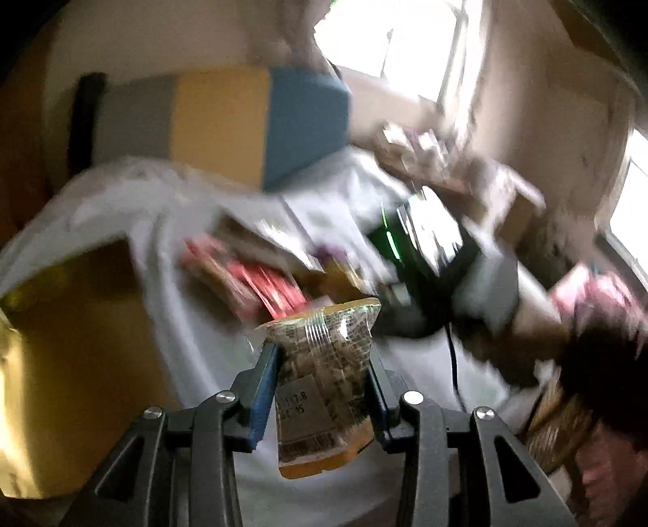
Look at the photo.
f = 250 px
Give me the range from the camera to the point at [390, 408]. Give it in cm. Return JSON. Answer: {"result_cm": 6.8}
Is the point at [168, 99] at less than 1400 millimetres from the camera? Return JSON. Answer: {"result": true}
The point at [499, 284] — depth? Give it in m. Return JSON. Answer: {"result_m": 0.152}
